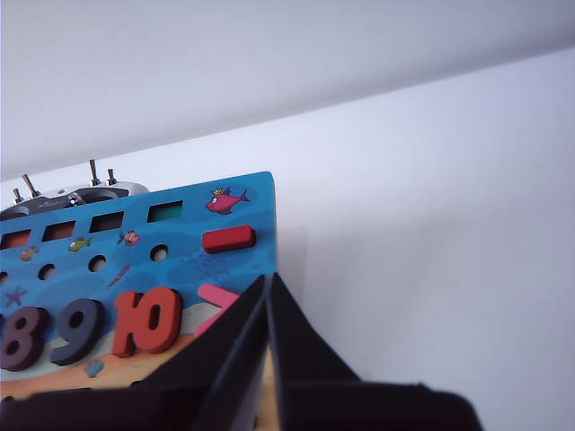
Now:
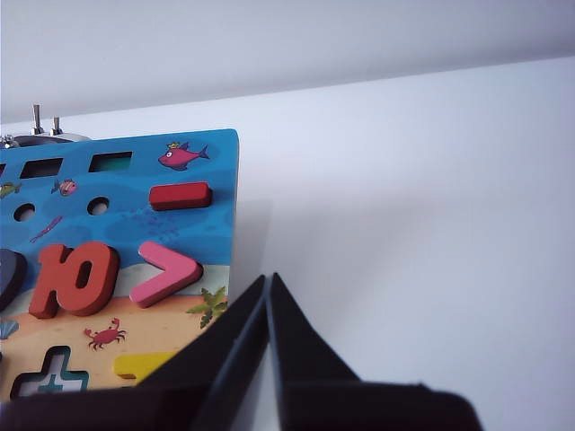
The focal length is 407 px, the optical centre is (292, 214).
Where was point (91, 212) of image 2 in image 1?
[153, 259]
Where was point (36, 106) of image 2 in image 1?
[91, 161]
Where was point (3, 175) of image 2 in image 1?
[74, 231]
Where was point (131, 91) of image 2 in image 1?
[169, 129]
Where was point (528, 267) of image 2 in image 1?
[559, 276]
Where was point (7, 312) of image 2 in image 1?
[93, 354]
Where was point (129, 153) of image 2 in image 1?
[180, 202]
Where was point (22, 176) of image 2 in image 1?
[90, 230]
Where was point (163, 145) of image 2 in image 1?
[208, 192]
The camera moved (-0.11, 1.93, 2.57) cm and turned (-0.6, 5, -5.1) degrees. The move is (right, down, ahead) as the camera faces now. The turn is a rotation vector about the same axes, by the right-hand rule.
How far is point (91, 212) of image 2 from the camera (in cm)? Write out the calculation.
In image 1: (153, 259)
Lens distortion: small
Without the rotation = (153, 259) rotated by (0.6, -5, 5.1) degrees = (109, 242)
Disparity in y = 242 - 212 = 30 px
Pixels from centre = 242 - 214 = 28 px
Depth = (focal length · move down - pixels from centre · move ahead) / disparity = (407 · 1.93 - 28 · 2.57) / 30 = (785.51 - 71.96) / 30 = 713.55 / 30 = 23.8 cm
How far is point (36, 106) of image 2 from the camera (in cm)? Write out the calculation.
In image 1: (91, 161)
Lens distortion: small
Without the rotation = (91, 161) rotated by (0.6, -5, 5.1) degrees = (50, 134)
Disparity in y = 134 - 106 = 28 px
Pixels from centre = 134 - 214 = -80 px
Depth = (focal length · move down - pixels from centre · move ahead) / disparity = (407 · 1.93 - (-80) · 2.57) / 28 = (785.51 - (-205.6)) / 28 = 991.11 / 28 = 35.4 cm
